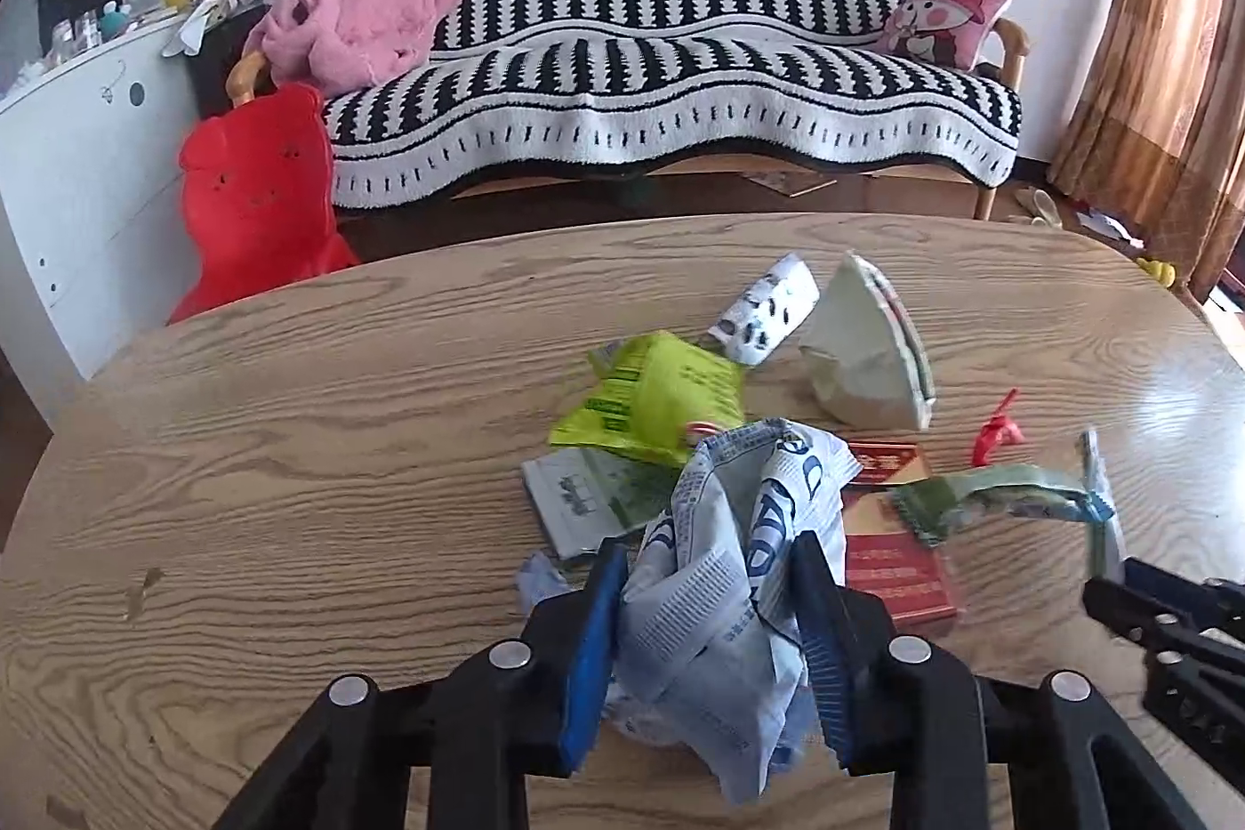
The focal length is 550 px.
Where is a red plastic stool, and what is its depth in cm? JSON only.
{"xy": [258, 213], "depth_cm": 68.3}
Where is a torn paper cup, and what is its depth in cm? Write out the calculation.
Position in the image: (866, 361)
Endpoints: (832, 278), (892, 427)
Span in pixels = sqrt((892 - 832)^2 + (427 - 278)^2) = 161 px
True span ≈ 7.6 cm
Distance from the camera = focal length * true span / span in pixels = 550 * 7.6 / 161 = 26.0 cm
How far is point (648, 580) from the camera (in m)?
0.105
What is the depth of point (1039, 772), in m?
0.051
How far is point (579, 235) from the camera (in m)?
0.398
